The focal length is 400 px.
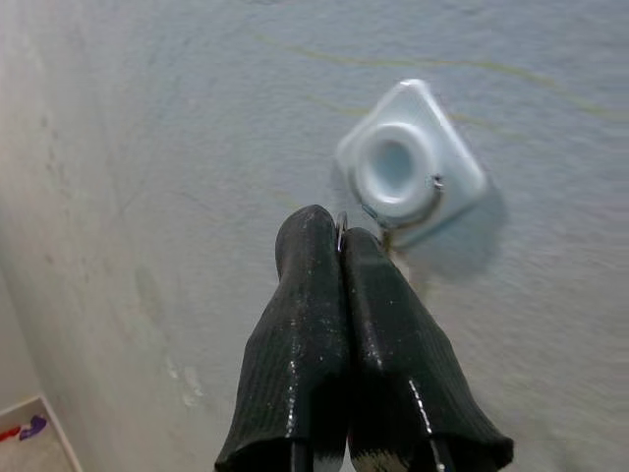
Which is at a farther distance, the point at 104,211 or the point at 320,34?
the point at 104,211

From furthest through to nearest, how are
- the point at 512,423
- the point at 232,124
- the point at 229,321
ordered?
the point at 229,321 → the point at 232,124 → the point at 512,423

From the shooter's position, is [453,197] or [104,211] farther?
[104,211]

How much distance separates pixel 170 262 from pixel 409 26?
0.217m

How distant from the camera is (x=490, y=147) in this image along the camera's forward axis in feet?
0.330

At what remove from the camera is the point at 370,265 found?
0.086 meters

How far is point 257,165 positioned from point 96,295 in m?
0.365

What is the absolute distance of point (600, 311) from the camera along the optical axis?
0.306 feet

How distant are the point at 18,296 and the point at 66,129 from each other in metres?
0.843

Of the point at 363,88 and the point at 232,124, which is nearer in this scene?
the point at 363,88

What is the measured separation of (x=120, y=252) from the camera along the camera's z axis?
0.346 metres

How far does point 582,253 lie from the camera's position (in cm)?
9.3

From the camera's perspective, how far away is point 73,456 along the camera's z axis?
1.032 meters

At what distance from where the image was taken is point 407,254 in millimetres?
125

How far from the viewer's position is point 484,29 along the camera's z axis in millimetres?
95

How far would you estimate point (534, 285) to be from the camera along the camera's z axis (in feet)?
0.337

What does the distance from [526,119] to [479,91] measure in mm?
13

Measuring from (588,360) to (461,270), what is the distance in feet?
0.120

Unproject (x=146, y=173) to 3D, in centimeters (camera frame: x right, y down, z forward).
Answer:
(-10.9, -3.8, 26.2)

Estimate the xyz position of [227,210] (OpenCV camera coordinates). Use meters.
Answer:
(-0.043, -0.010, 0.201)

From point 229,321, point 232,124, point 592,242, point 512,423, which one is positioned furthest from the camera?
point 229,321

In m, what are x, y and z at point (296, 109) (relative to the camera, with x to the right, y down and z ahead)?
(-0.006, -0.045, 0.148)

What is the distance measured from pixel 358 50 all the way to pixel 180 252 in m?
0.178
